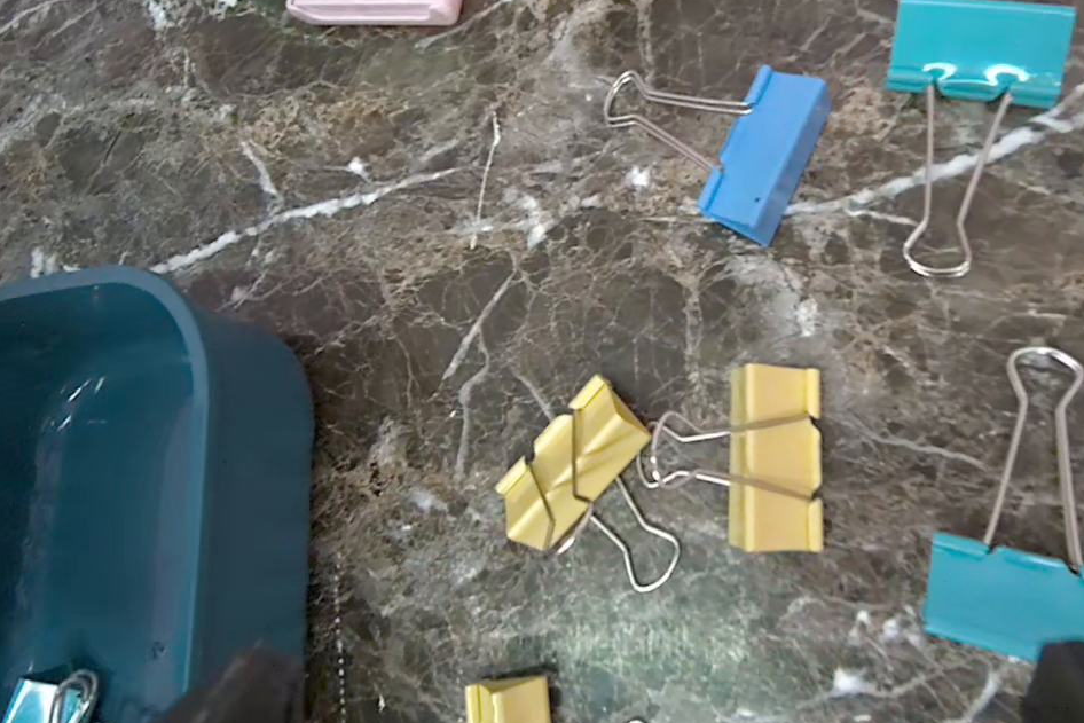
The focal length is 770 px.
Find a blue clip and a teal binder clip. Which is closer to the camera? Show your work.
Blue clip: pixel (761, 163), depth ≈ 24.9 cm
Teal binder clip: pixel (1013, 603), depth ≈ 20.4 cm
Comparison: 20.4 < 24.9
Closer: teal binder clip
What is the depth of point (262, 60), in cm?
35.0
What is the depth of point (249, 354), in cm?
26.1
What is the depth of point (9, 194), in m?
0.38
